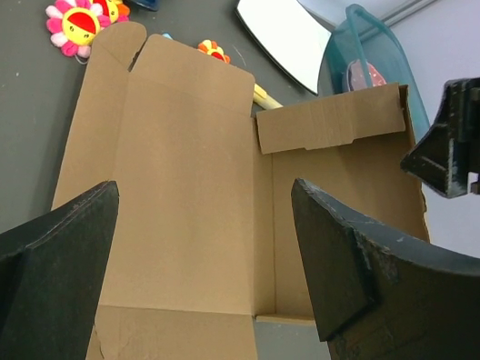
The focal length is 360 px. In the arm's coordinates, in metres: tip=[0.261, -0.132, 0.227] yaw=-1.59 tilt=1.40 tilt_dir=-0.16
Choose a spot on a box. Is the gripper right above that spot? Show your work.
Box: at (205, 260)
Where the gripper would land: (49, 257)
Offset right in the image ~ 0.169 m
Offset up in the image ~ 0.015 m
Image right, in the arm's axes = (cos(yaw), sin(yaw)) = (cos(-1.59), sin(-1.59)) = (-0.019, -1.000)
Image up, in the arm's axes = (-sin(yaw), cos(yaw)) = (1.000, -0.019)
Move = offset right * image right + offset up * image up = 0.169 * (-0.019, -1.000) + 0.015 * (1.000, -0.019) = (0.012, -0.169) m
Goal = tip + move = (0.261, -0.132) + (0.012, -0.169) = (0.273, -0.301) m
Distance to move = sqrt(0.012**2 + (-0.169)**2) = 0.169 m
Lined up (within 0.02 m)? 0.169 >= 0.02, so no
